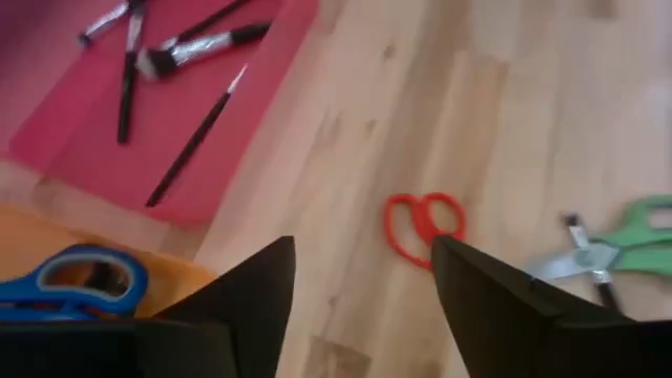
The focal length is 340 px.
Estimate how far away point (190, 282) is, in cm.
21.9
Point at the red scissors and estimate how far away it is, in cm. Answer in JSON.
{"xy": [427, 230], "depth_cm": 23.5}
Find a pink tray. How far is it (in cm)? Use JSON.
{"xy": [64, 142], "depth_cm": 25.3}
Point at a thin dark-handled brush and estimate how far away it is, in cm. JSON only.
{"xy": [200, 135], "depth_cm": 26.1}
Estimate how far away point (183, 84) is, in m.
0.278
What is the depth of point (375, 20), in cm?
31.4
